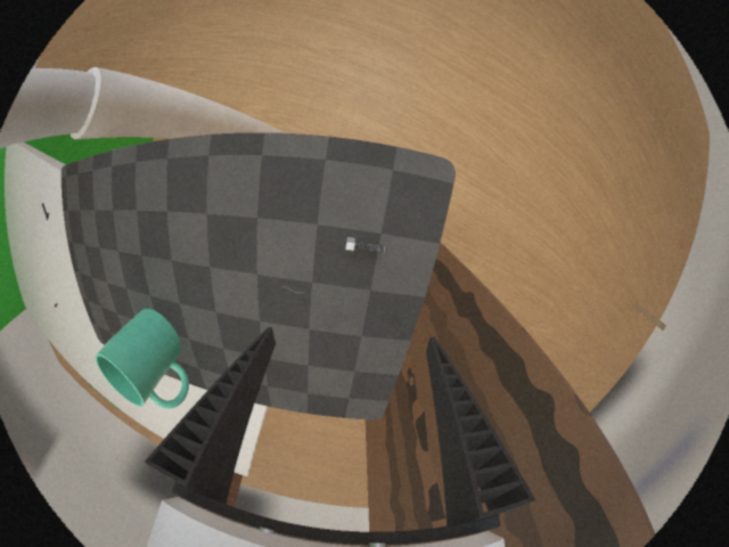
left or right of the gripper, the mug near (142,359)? left
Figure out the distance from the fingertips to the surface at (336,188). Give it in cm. about 10.9 cm
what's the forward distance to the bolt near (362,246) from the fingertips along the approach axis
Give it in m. about 0.056 m
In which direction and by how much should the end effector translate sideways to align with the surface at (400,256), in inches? right: 1.4 in
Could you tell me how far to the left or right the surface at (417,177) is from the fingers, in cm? right: 4.7 cm
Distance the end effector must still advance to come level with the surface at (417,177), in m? about 0.068 m
